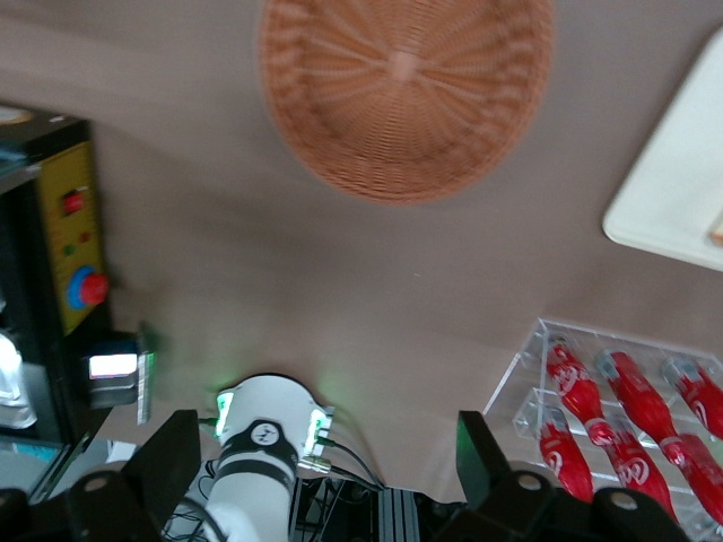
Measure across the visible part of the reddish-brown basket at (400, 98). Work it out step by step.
Physical size ≈ 28.5 cm
Edge pixels: (268, 102), (538, 102)
Size in the image = 538 - 268 = 270 px
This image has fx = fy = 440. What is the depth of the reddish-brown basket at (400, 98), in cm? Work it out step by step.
Distance = focal length · physical size / size in the image = 440 · 28.5 / 270 = 46.4 cm
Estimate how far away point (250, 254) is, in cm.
62.3
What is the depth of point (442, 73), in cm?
48.9
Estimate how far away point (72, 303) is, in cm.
55.7
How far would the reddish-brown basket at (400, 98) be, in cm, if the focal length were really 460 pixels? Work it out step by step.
Distance = focal length · physical size / size in the image = 460 · 28.5 / 270 = 48.6 cm
